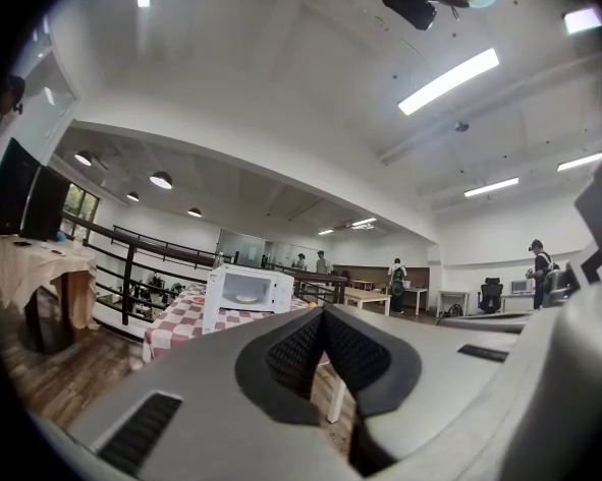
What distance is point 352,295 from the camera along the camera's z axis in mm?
2186

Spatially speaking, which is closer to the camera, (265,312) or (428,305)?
(265,312)

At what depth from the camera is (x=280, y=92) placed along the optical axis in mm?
1810

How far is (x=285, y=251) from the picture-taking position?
5449 mm

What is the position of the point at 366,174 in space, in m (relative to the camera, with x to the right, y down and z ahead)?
(1.182, -1.218, 2.503)

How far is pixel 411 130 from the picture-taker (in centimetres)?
183.9

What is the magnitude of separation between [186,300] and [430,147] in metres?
3.883

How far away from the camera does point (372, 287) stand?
5332 mm

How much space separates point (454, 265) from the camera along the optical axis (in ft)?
10.625

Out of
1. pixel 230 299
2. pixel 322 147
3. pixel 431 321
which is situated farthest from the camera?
pixel 431 321

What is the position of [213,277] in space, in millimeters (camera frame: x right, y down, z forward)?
(-324, 137, 531)

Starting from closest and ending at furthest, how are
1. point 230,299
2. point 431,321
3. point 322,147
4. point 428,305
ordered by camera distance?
point 230,299 → point 322,147 → point 431,321 → point 428,305

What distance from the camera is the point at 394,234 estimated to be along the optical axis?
17.155 feet

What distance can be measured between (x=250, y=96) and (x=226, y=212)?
157.84 inches

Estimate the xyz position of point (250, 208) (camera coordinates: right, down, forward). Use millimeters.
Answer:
(-1848, -1123, 5384)

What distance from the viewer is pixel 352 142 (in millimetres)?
2390

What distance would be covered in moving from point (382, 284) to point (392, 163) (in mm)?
4208

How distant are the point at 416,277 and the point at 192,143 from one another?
6.424 metres

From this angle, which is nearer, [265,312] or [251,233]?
[265,312]

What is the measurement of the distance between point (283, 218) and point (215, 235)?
2523mm

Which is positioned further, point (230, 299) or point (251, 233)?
point (251, 233)

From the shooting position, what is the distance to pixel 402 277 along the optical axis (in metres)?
3.980

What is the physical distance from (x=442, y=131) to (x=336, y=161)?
5.991ft
